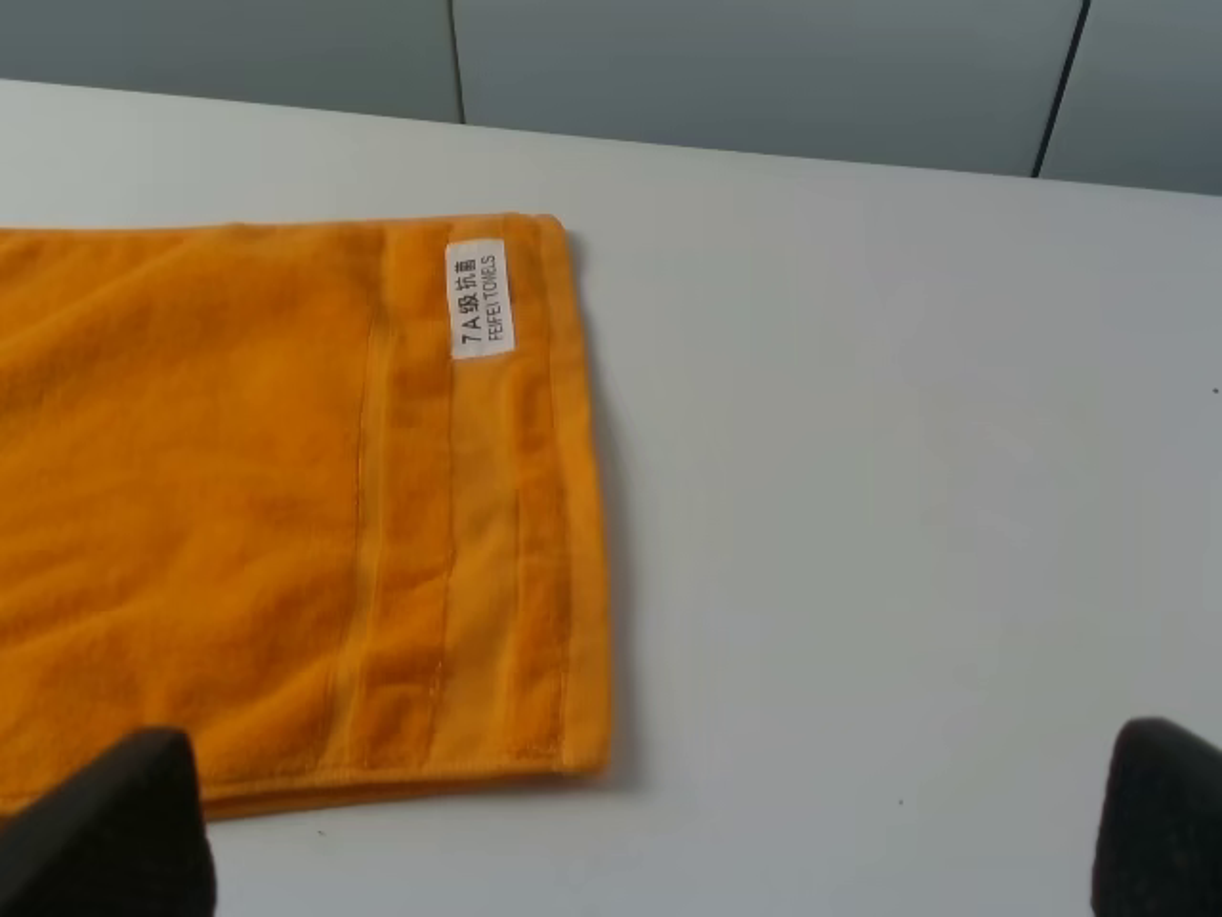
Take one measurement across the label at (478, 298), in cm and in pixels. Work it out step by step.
Actual size ≈ 2.6 cm
Edge pixels: (450, 300), (509, 296)
Size in pixels = sqrt((509 - 450)^2 + (300 - 296)^2) = 59 px
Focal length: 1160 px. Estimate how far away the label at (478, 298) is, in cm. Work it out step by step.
Distance from the camera = focal length * actual size / size in pixels = 1160 * 2.6 / 59 = 51.1 cm
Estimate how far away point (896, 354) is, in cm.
51.1
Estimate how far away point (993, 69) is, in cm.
66.0
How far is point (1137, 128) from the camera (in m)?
0.67
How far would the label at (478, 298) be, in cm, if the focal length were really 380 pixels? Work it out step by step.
Distance from the camera = focal length * actual size / size in pixels = 380 * 2.6 / 59 = 16.7 cm
